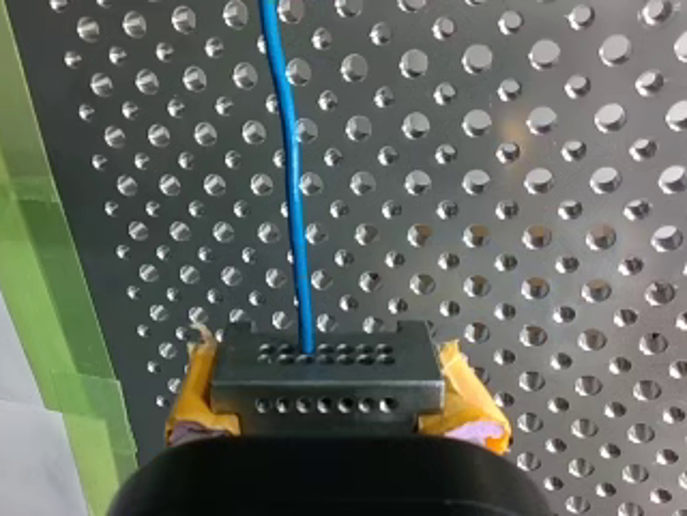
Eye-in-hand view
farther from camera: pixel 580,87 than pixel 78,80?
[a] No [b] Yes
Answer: a
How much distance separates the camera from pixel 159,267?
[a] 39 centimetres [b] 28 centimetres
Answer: b
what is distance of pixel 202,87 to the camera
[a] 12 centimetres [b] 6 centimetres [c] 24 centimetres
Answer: c
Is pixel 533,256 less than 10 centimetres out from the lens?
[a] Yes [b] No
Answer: b
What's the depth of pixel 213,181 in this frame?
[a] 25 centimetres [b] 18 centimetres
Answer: a
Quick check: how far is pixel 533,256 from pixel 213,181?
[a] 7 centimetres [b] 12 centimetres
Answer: b
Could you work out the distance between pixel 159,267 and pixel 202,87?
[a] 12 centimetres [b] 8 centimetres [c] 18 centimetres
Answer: b
